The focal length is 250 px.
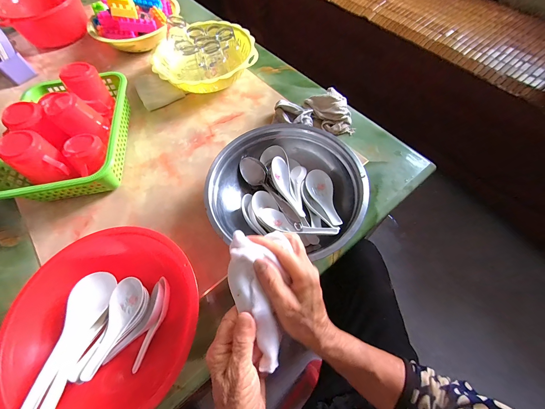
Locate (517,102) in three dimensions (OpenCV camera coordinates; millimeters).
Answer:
(651, -271, 655)

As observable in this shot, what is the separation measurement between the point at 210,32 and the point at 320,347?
685 mm

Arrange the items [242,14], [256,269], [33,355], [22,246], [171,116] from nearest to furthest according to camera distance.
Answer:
[256,269]
[33,355]
[22,246]
[171,116]
[242,14]

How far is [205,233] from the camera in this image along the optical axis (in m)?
0.449

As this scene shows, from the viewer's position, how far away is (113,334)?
13.52 inches

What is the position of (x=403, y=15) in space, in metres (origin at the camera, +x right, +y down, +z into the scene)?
(0.428, -0.615, 0.805)

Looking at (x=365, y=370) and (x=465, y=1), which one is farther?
(x=465, y=1)

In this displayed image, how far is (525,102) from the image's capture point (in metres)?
0.638

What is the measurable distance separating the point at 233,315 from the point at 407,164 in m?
0.421

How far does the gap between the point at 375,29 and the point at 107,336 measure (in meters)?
1.098

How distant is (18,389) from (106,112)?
1.525 feet

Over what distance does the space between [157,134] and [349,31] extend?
83.7cm

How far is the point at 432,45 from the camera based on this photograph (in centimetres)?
77.0

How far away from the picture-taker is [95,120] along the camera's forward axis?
0.492 m

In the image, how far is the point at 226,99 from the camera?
61.2cm

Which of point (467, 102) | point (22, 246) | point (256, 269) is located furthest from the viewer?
point (467, 102)

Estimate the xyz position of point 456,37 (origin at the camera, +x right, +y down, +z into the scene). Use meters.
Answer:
(0.551, -0.500, 0.738)

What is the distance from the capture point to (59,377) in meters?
0.302

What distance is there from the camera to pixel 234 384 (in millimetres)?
233

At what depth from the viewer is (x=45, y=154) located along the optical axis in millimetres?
426

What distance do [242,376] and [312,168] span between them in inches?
13.97

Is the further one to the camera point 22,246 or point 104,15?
point 104,15

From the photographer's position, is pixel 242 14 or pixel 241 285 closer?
pixel 241 285
